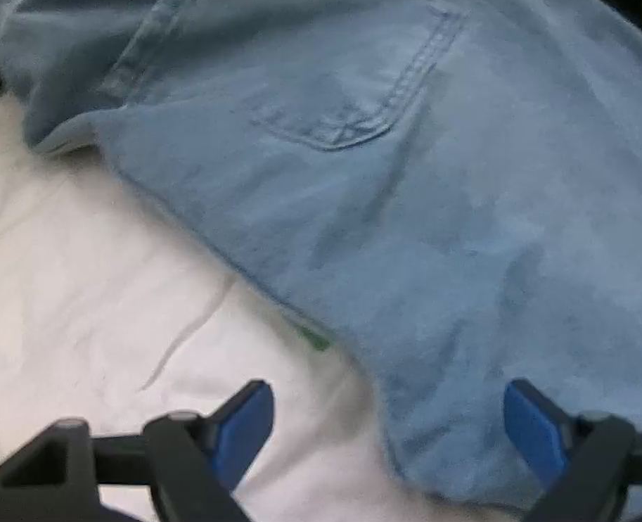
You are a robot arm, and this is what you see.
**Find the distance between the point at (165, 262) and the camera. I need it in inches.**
8.9 inches.

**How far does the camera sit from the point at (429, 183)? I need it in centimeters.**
21.0 centimeters.

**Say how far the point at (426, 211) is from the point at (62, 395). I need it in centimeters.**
16.9 centimeters.

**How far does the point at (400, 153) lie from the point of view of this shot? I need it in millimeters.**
212 millimeters.

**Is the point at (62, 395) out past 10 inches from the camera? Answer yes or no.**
No.

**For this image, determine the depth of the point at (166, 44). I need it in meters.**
0.227 meters.

